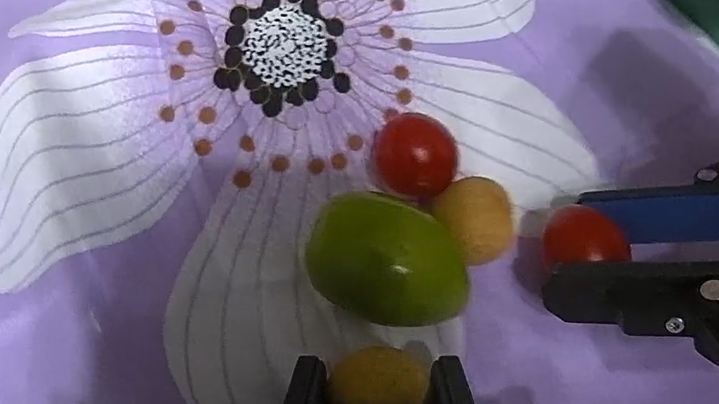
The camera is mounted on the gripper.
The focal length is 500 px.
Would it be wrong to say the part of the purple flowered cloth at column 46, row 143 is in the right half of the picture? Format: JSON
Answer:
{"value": "yes"}
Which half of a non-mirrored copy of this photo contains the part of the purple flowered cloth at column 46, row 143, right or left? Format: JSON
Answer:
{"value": "left"}
